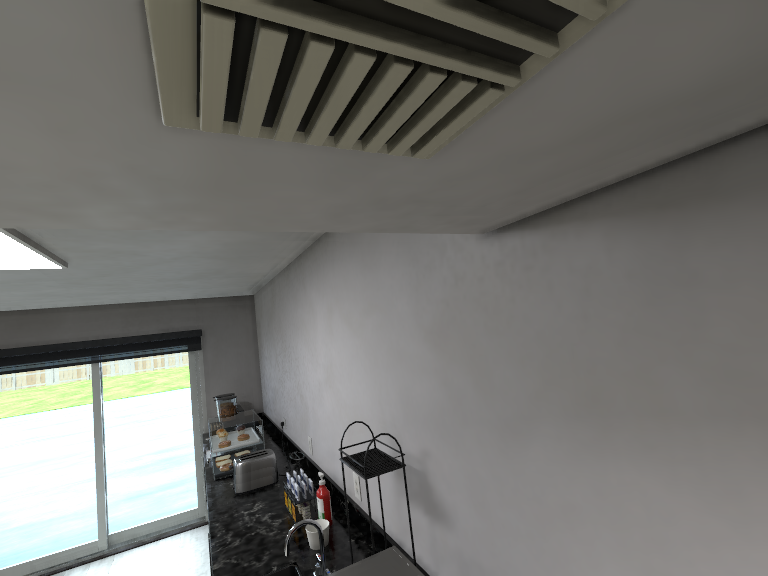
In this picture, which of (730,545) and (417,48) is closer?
(417,48)

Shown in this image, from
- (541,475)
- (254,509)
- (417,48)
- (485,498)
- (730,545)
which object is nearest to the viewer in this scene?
(417,48)

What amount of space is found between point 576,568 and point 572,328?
48.8 cm

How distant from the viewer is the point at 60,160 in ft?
1.16

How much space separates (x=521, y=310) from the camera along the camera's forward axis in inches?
32.28

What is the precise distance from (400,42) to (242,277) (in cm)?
309.7

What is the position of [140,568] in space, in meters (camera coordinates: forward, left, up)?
(3.181, 2.125, -2.448)

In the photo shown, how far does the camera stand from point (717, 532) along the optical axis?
1.732 ft

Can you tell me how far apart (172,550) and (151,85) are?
14.624 ft

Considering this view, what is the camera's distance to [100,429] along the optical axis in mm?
3581

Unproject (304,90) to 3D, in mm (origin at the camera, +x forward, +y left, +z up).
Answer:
(259, 56, 140)

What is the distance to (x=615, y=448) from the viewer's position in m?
0.65

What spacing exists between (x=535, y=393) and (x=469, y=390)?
22.4 cm

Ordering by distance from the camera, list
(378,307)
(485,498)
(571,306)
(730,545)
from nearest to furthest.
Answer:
(730,545), (571,306), (485,498), (378,307)

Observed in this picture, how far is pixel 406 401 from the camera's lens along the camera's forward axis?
4.266 feet

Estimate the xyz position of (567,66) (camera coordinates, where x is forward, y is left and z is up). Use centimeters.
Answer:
(30.1, -15.2, 18.3)

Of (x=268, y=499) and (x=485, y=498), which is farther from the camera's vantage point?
(x=268, y=499)

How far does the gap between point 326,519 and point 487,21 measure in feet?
6.76

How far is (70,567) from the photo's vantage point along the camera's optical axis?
10.808 ft

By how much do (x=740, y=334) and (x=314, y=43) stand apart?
62.7 centimetres

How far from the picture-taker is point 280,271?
3.00m

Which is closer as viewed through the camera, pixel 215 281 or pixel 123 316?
pixel 215 281

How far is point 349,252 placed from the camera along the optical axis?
66.28 inches
